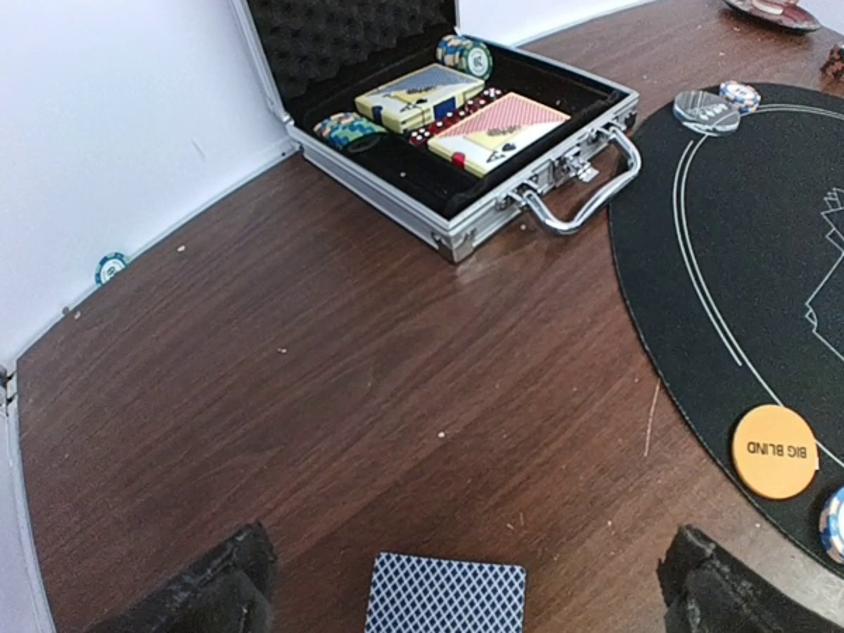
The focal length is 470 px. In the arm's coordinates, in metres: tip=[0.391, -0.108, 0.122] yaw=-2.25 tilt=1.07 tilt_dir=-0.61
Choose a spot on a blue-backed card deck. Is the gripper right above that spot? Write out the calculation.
Blue-backed card deck: pixel (419, 97)
Going straight down, the gripper lands at: (497, 587)
Offset right in the picture: about -0.046 m
Offset up in the picture: about 0.341 m
Picture right, in the arm's axes = (cos(yaw), sin(yaw)) = (cos(-2.25), sin(-2.25)) = (-0.628, -0.778)
Picture up, in the arm's axes = (-sin(yaw), cos(yaw)) = (0.778, -0.628)
Move = offset right * picture right + offset up * picture up = -0.046 * (-0.628, -0.778) + 0.341 * (0.778, -0.628) = (0.294, -0.178) m
Target = tip + move = (0.391, -0.108) + (0.294, -0.178) = (0.685, -0.286) m
Length of the move = sqrt(0.294^2 + (-0.178)^2) = 0.344 m
Lined up (within 0.02 m)? 0.344 >= 0.02, so no
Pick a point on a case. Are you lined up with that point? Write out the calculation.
Case: pixel (332, 30)
Going straight down, the gripper lands at: (497, 587)
Offset right in the picture: about -0.112 m
Offset up in the picture: about 0.377 m
Picture right, in the arm's axes = (cos(yaw), sin(yaw)) = (cos(-2.25), sin(-2.25)) = (-0.628, -0.778)
Picture up, in the arm's axes = (-sin(yaw), cos(yaw)) = (0.778, -0.628)
Move = offset right * picture right + offset up * picture up = -0.112 * (-0.628, -0.778) + 0.377 * (0.778, -0.628) = (0.364, -0.150) m
Target = tip + move = (0.391, -0.108) + (0.364, -0.150) = (0.755, -0.258) m
Length of the move = sqrt(0.364^2 + (-0.150)^2) = 0.394 m
Lined up (within 0.02 m)? 0.394 >= 0.02, so no
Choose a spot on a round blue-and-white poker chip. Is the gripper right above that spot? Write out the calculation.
Round blue-and-white poker chip: pixel (114, 262)
Going straight down, the gripper lands at: (497, 587)
Offset right in the picture: about -0.338 m
Offset up in the picture: about 0.235 m
Picture right, in the arm's axes = (cos(yaw), sin(yaw)) = (cos(-2.25), sin(-2.25)) = (-0.628, -0.778)
Picture up, in the arm's axes = (-sin(yaw), cos(yaw)) = (0.778, -0.628)
Move = offset right * picture right + offset up * picture up = -0.338 * (-0.628, -0.778) + 0.235 * (0.778, -0.628) = (0.395, 0.115) m
Target = tip + move = (0.391, -0.108) + (0.395, 0.115) = (0.786, 0.007) m
Length of the move = sqrt(0.395^2 + 0.115^2) = 0.411 m
Lined up (within 0.02 m)? 0.411 >= 0.02, so no
